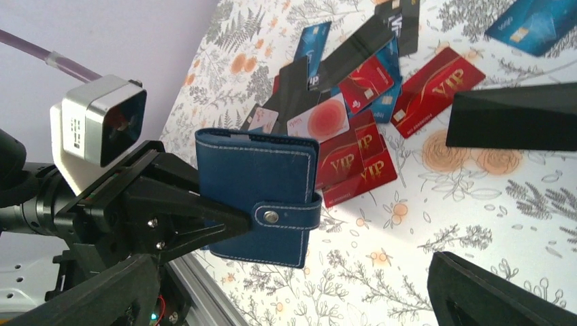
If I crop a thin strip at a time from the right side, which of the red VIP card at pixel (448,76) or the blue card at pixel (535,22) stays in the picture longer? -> the red VIP card
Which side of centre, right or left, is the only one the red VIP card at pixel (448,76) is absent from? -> left
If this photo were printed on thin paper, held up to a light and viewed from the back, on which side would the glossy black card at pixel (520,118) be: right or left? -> left
